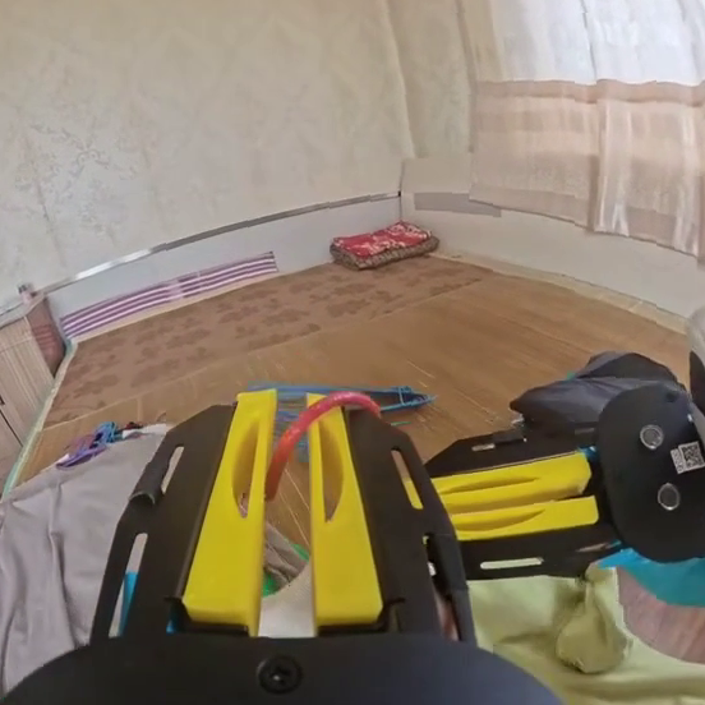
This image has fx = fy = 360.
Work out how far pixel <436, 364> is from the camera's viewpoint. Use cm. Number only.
98
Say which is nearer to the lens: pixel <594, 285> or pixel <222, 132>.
pixel <594, 285>
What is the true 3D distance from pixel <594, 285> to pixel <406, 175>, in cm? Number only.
139
